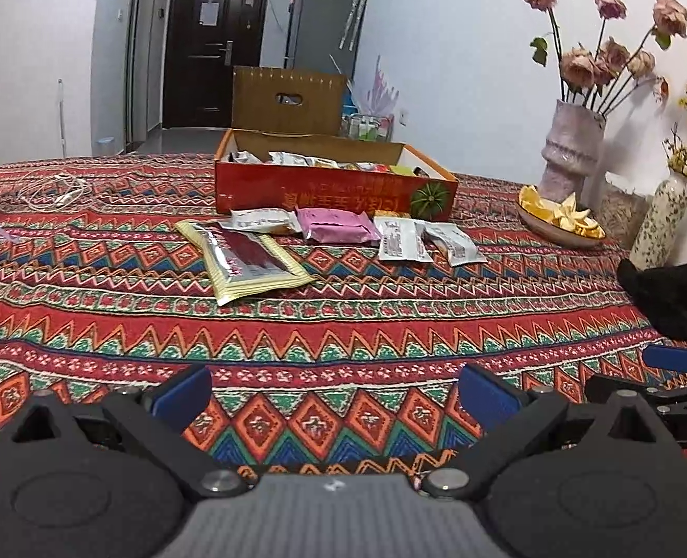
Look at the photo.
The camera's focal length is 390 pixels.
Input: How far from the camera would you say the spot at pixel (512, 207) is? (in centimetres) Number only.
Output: 69.0
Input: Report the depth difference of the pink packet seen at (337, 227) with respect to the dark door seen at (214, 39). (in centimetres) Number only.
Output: -336.1
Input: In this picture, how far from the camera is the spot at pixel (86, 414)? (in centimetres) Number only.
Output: 7.6
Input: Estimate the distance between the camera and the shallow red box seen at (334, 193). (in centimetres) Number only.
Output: 48.8
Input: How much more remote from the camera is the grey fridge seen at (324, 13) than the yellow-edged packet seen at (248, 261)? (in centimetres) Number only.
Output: 216.8
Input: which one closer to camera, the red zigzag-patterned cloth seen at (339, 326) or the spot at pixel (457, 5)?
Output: red zigzag-patterned cloth seen at (339, 326)
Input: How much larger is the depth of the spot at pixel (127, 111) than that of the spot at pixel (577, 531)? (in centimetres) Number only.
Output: 299.4
